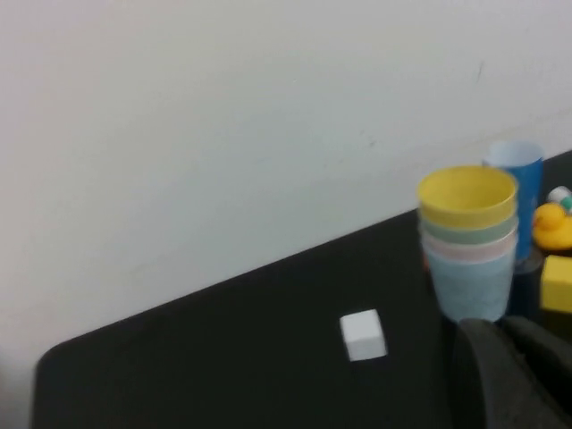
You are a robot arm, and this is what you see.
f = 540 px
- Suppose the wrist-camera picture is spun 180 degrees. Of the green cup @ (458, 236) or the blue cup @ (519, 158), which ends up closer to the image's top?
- The green cup
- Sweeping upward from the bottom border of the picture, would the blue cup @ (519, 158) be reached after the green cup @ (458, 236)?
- Yes
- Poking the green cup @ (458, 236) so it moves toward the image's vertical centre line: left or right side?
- Right
